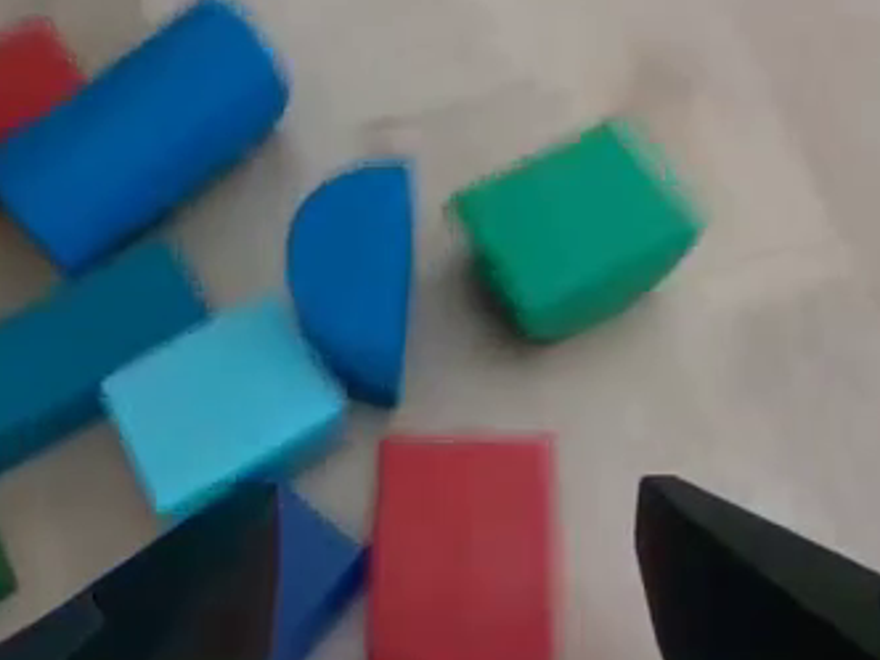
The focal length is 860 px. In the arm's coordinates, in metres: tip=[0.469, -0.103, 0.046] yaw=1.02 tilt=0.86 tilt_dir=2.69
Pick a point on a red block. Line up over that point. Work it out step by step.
Red block: pixel (459, 557)
Spot straight below the gripper: (462, 571)
Offset right in the image ≈ -0.001 m
Offset up in the image ≈ 0.003 m
Image right, in the arm's axes = (cos(yaw), sin(yaw)) = (cos(1.02), sin(1.02)) = (0.523, 0.852)
Image up, in the arm's axes = (-sin(yaw), cos(yaw)) = (-0.852, 0.523)
Move = offset right × image right + offset up × image up = -0.001 × (0.523, 0.852) + 0.003 × (-0.852, 0.523) = (-0.003, 0.001) m
New position = tip + move = (0.469, -0.103) + (-0.003, 0.001) = (0.466, -0.102) m
Length of the move = √((-0.003)² + 0.001²) = 0.003 m
Already lined up (within 0.02 m)? 0.003 < 0.02, so yes
